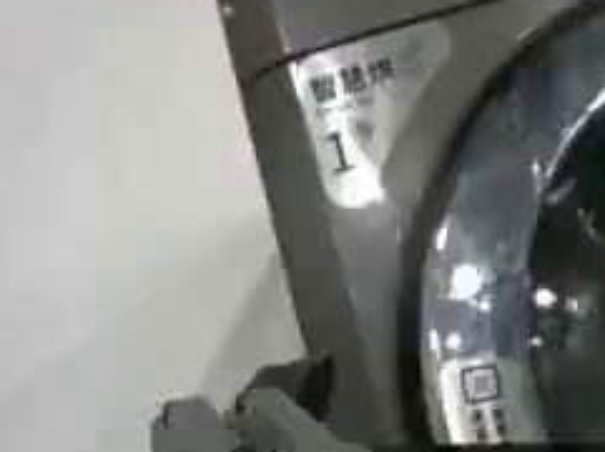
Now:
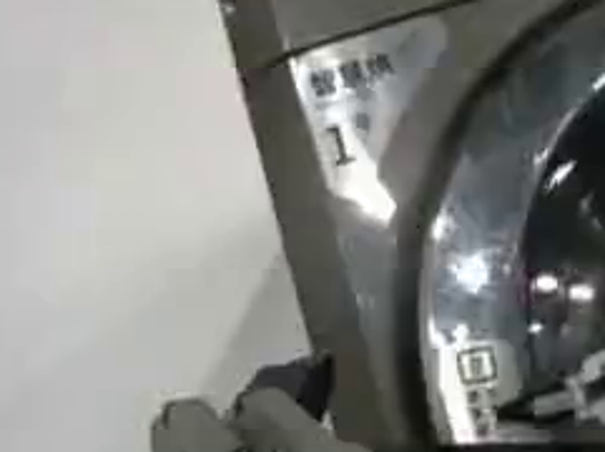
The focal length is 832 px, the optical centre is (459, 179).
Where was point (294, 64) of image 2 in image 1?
[294, 68]
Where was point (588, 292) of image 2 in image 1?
[589, 306]
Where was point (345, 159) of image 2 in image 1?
[345, 167]
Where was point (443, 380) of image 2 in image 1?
[446, 398]
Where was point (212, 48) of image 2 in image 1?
[208, 50]
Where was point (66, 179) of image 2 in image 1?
[60, 178]
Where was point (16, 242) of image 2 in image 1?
[8, 242]
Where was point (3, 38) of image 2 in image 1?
out of view
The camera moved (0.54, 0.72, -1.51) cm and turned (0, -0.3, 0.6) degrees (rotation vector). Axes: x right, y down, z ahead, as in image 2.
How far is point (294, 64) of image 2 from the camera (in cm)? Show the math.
Same point in image 1: (294, 68)
Lens distortion: small
Corrected for the turn = (294, 68) rotated by (0, 0.3, -0.6) degrees = (297, 70)
Shift in y = 70 - 64 = 6 px, too small to triangulate
Depth: about 66.9 cm
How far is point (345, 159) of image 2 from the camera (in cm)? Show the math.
Same point in image 1: (345, 167)
Lens distortion: small
Corrected for the turn = (345, 167) rotated by (0, 0.3, -0.6) degrees = (349, 168)
Shift in y = 168 - 159 = 9 px, too small to triangulate
Depth: about 64.6 cm
